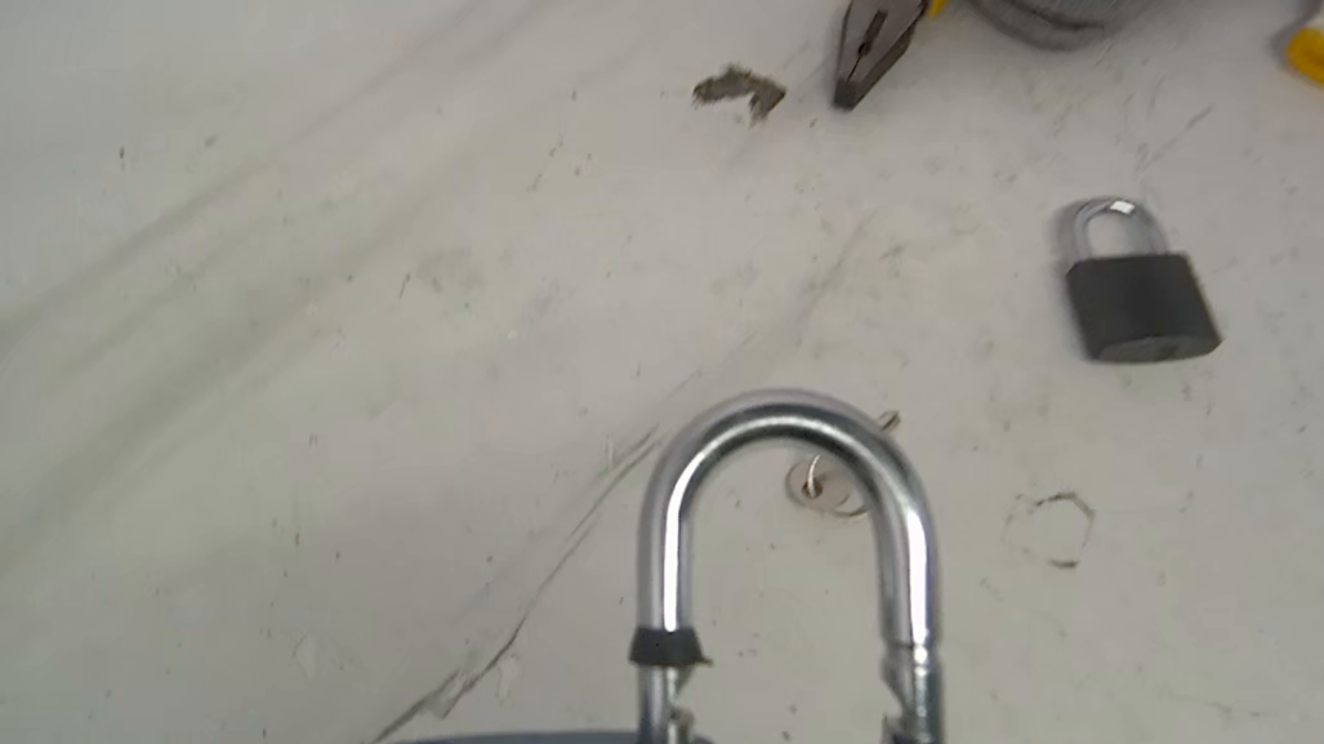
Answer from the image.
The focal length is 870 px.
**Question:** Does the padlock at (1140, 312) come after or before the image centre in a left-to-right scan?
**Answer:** after

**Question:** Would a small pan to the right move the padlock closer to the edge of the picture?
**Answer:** no

